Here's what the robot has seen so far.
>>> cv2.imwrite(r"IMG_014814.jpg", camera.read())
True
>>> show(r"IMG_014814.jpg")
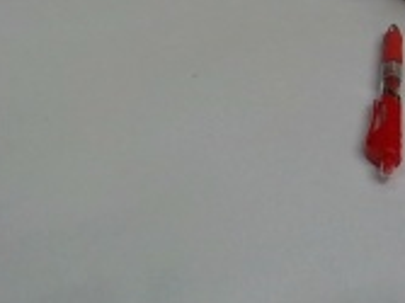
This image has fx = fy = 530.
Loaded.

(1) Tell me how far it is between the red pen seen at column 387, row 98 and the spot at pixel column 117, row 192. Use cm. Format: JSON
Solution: {"estimate_cm": 14.7}
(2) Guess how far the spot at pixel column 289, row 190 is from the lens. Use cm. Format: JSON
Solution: {"estimate_cm": 23.5}
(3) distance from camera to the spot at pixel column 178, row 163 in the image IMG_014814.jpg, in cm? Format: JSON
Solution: {"estimate_cm": 24.3}
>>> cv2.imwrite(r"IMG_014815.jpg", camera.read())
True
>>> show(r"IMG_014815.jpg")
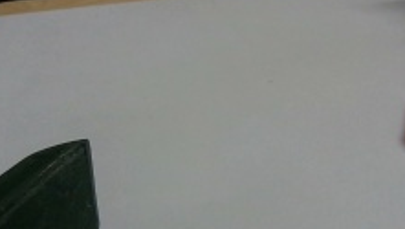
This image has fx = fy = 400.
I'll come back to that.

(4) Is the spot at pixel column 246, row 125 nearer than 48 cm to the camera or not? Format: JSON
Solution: {"estimate": true}
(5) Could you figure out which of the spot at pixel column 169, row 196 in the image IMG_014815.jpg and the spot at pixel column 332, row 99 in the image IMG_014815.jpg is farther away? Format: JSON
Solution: {"estimate": "spot at pixel column 332, row 99 in the image IMG_014815.jpg"}
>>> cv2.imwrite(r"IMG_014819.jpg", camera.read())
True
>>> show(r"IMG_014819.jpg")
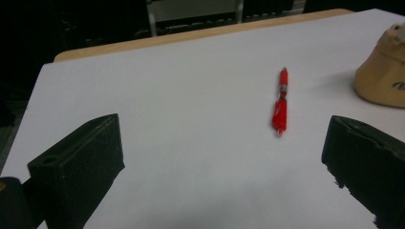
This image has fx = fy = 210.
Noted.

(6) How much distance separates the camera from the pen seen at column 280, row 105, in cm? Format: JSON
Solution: {"estimate_cm": 25.1}
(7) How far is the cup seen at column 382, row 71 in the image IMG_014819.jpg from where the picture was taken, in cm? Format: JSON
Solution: {"estimate_cm": 24.3}
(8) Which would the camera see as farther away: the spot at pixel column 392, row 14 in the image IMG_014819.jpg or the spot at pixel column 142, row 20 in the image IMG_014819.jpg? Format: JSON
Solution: {"estimate": "spot at pixel column 142, row 20 in the image IMG_014819.jpg"}
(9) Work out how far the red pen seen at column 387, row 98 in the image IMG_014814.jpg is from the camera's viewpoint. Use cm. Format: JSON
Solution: {"estimate_cm": 27.5}
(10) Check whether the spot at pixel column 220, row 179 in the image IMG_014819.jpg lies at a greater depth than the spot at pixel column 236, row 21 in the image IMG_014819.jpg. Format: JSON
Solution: {"estimate": false}
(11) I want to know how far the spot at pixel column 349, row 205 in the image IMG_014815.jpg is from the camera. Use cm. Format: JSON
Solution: {"estimate_cm": 18.7}
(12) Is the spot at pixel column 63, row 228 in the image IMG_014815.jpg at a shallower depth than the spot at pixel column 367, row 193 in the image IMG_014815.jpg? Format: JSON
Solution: {"estimate": true}
